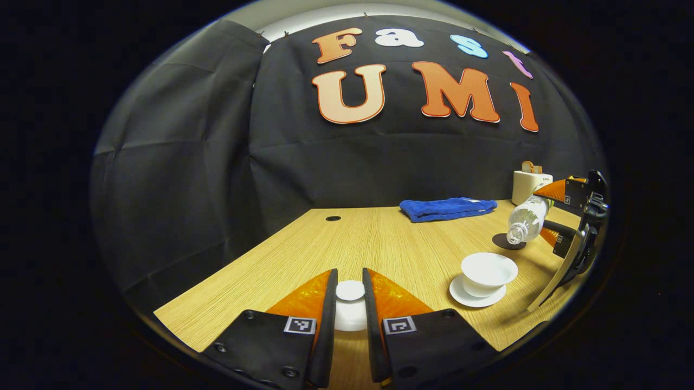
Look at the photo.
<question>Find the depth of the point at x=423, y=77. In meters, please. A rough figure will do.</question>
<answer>0.47 m.</answer>
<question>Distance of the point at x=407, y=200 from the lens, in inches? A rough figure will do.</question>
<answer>24 in.</answer>
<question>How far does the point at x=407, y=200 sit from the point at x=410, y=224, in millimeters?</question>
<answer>145 mm.</answer>
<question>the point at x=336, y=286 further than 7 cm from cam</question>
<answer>Yes.</answer>
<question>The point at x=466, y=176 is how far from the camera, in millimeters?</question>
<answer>573 mm.</answer>
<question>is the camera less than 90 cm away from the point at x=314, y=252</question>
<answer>Yes.</answer>
